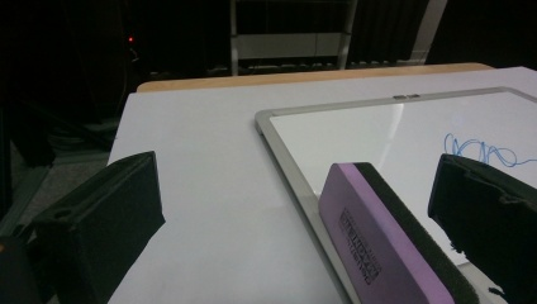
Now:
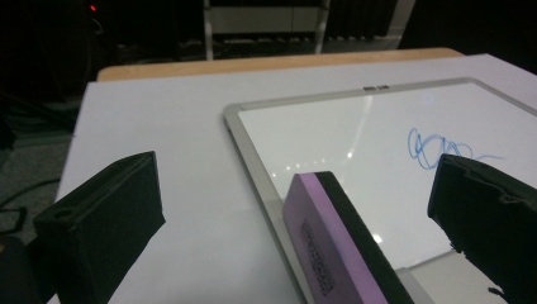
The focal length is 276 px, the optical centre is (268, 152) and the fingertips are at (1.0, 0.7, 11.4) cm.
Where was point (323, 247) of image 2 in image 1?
[366, 232]
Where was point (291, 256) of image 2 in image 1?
[329, 249]
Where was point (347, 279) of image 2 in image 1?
[396, 260]
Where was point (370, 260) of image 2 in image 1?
[418, 242]
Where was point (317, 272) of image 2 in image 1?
[359, 261]
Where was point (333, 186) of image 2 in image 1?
[373, 175]
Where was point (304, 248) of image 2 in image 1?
[344, 239]
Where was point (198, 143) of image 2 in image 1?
[231, 146]
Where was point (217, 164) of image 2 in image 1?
[250, 164]
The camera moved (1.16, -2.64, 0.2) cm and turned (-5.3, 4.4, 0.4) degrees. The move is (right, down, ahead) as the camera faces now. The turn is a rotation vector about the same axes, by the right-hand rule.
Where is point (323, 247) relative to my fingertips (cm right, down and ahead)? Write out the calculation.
In image 1: (366, 232)
Lens distortion: small
Without the rotation = (366, 232) rotated by (5.3, -4.4, -0.4) degrees = (341, 203)
Parallax in y = 203 - 247 = -44 px
Pixels from centre = 203 - 152 = 51 px
Depth = (focal length · move down - pixels from centre · move ahead) / parallax = (276 · (-2.64) - 51 · 0.2) / (-44) = (-728.64 - 10.2) / (-44) = -738.84 / (-44) = 16.8 cm
Right of the camera = (x - centre x) · depth / focal length = (323 - 268) · 16.8 / 276 = 3.3 cm
Down from the camera = (y - centre y) · depth / focal length = (247 - 152) · 16.8 / 276 = 5.8 cm
From the fingertips = (right, down, depth) - fingertips = (3.3, 5.8, 16.8) - (1.0, 0.7, 11.4) = (2.3, 5.1, 5.4) cm
Between the fingers? no
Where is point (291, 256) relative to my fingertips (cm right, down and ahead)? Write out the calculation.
In image 1: (329, 249)
Lens distortion: small
Without the rotation = (329, 249) rotated by (5.3, -4.4, -0.4) degrees = (306, 220)
Parallax in y = 220 - 256 = -36 px
Pixels from centre = 220 - 152 = 68 px
Depth = (focal length · move down - pixels from centre · move ahead) / parallax = (276 · (-2.64) - 68 · 0.2) / (-36) = (-728.64 - 13.6) / (-36) = -742.24 / (-36) = 20.6 cm
Right of the camera = (x - centre x) · depth / focal length = (291 - 268) · 20.6 / 276 = 1.7 cm
Down from the camera = (y - centre y) · depth / focal length = (256 - 152) · 20.6 / 276 = 7.8 cm
From the fingertips = (right, down, depth) - fingertips = (1.7, 7.8, 20.6) - (1.0, 0.7, 11.4) = (0.7, 7.1, 9.2) cm
Between the fingers? no
